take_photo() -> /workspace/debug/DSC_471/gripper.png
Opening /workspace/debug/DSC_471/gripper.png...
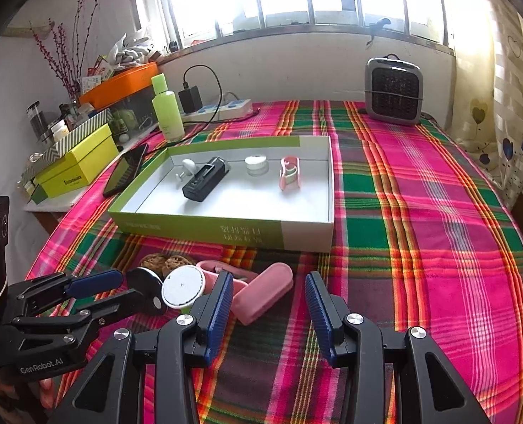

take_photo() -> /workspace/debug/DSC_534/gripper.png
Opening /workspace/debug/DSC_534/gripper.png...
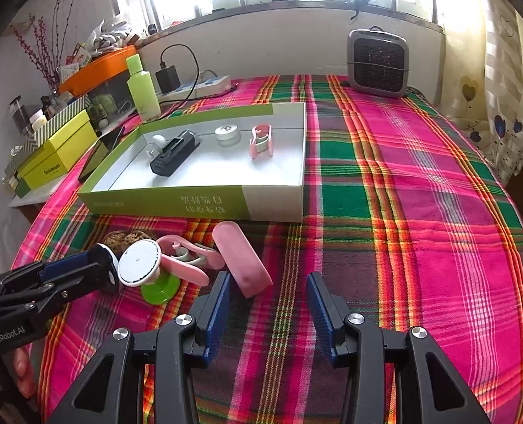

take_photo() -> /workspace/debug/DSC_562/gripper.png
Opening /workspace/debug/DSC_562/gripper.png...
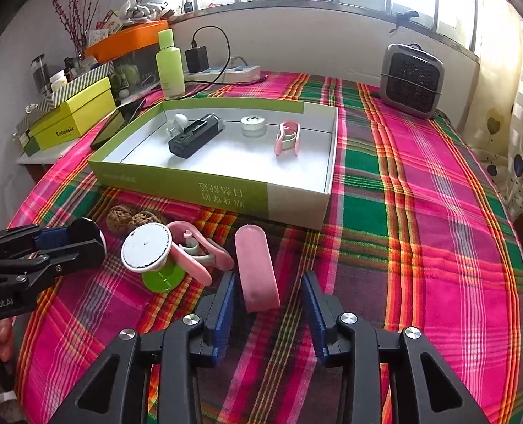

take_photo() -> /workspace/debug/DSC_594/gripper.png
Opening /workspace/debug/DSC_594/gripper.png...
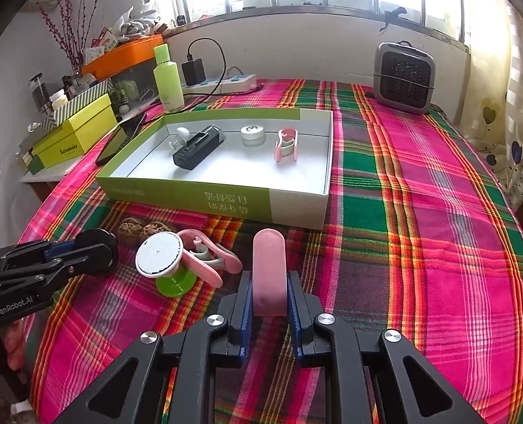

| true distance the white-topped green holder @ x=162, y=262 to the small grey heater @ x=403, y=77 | 44.3 cm. |
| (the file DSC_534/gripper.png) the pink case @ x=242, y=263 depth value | 11.8 cm. |
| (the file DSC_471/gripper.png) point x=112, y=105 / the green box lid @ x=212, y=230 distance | 60.8 cm. |
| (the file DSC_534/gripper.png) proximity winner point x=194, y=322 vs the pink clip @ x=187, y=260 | Point x=194, y=322. |
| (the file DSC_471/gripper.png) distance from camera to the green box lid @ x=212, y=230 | 18.2 cm. |
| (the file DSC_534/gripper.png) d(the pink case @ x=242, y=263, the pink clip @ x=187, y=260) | 4.1 cm. |
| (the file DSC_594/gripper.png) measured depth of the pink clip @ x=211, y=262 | 13.4 cm. |
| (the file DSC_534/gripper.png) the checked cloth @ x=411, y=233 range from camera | 13.4 cm. |
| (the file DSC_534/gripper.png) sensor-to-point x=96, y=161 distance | 29.7 cm. |
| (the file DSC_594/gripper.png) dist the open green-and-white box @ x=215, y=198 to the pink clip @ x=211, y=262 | 5.0 cm. |
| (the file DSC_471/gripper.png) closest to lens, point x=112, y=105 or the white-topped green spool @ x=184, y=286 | The white-topped green spool @ x=184, y=286. |
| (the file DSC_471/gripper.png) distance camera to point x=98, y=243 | 23.3 cm. |
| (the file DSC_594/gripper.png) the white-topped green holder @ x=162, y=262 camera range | 11.6 cm. |
